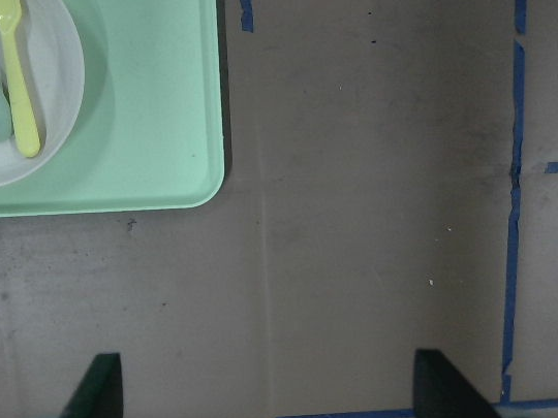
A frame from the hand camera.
**Question:** Identify whether the end effector should move up or down in the wrist image to point at the fork at (7, 11).
**Answer:** up

**Question:** Lateral offset direction of the fork at (7, 11) relative to the TCP: left or right?
**Answer:** left

**Question:** So how far away from us is the fork at (7, 11) in this picture?
**Answer:** 0.395 metres

